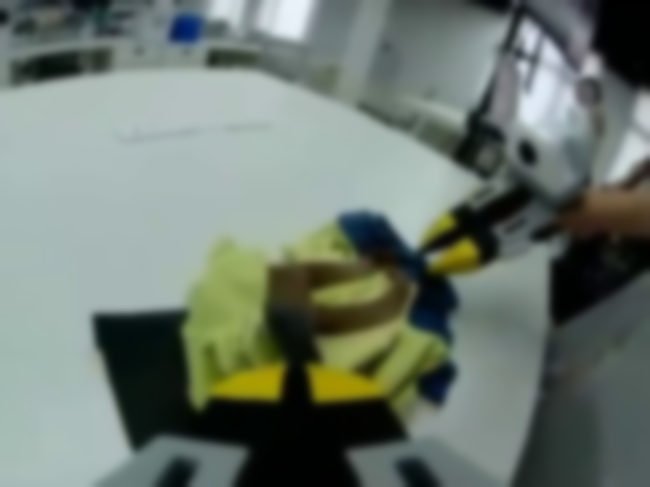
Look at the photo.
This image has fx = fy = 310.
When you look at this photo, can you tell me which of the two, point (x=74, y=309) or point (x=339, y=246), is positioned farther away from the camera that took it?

point (x=339, y=246)

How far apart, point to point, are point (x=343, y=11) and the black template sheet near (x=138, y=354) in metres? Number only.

4.71

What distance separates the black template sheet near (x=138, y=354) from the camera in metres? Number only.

0.15

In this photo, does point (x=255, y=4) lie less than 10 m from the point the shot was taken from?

Yes

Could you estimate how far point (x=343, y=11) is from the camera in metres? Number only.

3.49

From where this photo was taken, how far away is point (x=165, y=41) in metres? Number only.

1.79

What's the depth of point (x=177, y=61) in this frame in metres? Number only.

1.90

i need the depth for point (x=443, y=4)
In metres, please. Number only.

3.75

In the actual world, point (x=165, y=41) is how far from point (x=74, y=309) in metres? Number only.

2.49

